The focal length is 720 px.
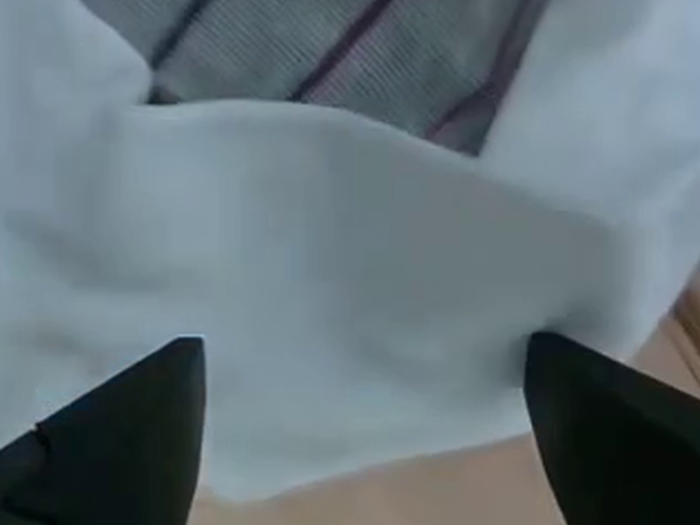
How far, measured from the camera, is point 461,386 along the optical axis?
125mm

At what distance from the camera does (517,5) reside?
123 millimetres

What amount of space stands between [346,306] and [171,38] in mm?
54

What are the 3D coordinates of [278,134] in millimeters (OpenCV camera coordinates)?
(-12, -21, 118)

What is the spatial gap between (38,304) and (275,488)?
54mm

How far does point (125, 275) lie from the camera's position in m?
0.12

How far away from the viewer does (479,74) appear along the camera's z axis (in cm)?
12.5

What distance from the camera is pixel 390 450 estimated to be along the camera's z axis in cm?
13.1

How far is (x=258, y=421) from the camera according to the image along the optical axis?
5.11 inches

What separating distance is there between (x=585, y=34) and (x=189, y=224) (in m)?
0.07

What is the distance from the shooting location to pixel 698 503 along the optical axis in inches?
2.76

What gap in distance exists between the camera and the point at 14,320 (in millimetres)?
124

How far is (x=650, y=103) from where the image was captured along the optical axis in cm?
11.7

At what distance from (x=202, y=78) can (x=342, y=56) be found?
0.02 meters

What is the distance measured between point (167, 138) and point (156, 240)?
0.057 ft

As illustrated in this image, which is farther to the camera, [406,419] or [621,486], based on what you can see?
[406,419]

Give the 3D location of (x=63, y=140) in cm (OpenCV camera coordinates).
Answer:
(-4.8, -2.0, 11.8)

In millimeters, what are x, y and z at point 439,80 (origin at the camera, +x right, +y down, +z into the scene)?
(15, -31, 125)

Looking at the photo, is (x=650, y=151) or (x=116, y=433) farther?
(x=650, y=151)

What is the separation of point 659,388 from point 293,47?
0.254 ft
